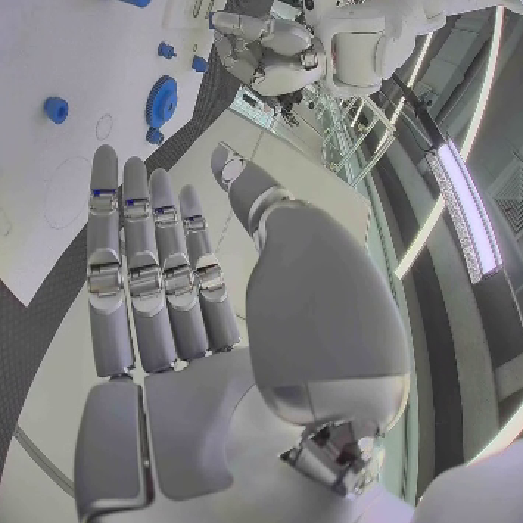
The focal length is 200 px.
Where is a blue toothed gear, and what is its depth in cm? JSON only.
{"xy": [161, 103], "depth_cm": 23.6}
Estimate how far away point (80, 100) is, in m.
0.12
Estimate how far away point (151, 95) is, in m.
0.22
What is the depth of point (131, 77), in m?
0.17
